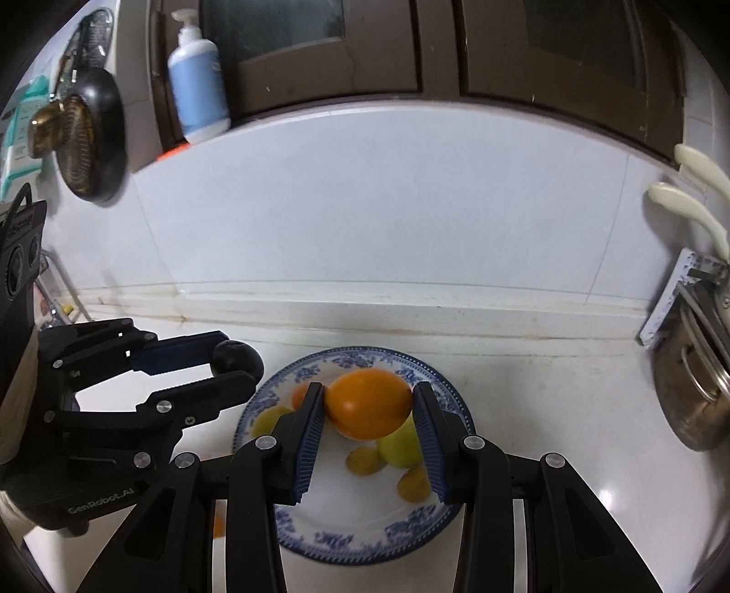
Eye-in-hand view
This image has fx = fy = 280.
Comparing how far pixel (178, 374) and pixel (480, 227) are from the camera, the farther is pixel (178, 374).
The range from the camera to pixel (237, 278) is 333 millimeters.
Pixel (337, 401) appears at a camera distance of 104 millimeters.
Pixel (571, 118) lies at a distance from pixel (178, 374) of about 570 millimeters.
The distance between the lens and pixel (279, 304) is 332 millimeters.
